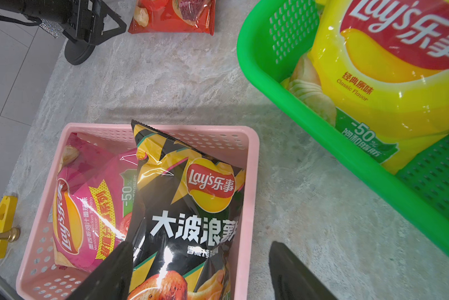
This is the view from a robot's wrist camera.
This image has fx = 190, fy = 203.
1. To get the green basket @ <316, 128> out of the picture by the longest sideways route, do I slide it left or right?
left
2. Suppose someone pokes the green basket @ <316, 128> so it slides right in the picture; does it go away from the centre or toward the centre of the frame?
away from the centre
